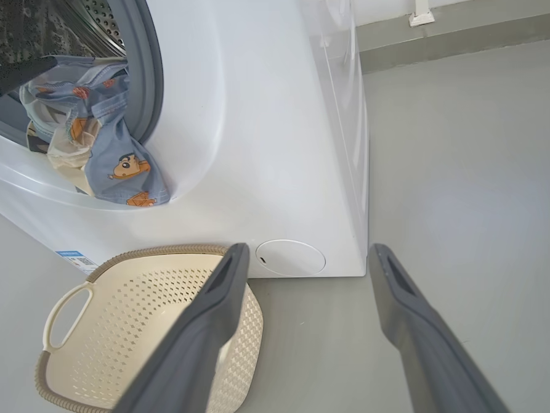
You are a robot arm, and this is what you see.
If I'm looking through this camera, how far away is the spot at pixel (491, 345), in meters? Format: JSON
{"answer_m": 0.331}
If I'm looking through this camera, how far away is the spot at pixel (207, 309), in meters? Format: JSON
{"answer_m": 0.074}
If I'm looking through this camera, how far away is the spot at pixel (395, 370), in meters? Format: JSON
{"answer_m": 0.353}
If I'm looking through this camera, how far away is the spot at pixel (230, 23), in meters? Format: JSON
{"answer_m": 0.223}
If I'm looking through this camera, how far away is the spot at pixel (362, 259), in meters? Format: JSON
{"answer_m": 0.408}
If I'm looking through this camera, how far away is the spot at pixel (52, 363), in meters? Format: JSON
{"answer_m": 0.421}
